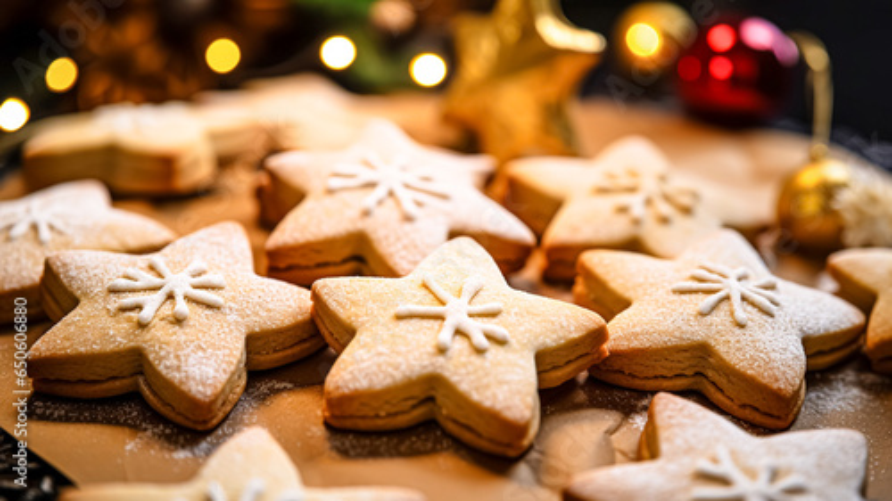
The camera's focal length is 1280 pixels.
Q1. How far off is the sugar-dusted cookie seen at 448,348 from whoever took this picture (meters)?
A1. 0.304

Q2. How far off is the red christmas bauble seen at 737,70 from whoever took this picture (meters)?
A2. 0.439

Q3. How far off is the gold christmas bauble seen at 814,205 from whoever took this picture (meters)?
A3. 0.381

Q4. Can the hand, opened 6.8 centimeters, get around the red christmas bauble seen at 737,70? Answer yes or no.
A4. Yes.

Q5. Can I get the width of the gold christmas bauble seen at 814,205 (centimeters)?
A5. 2.7

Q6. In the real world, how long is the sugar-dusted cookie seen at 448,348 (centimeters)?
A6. 6.5

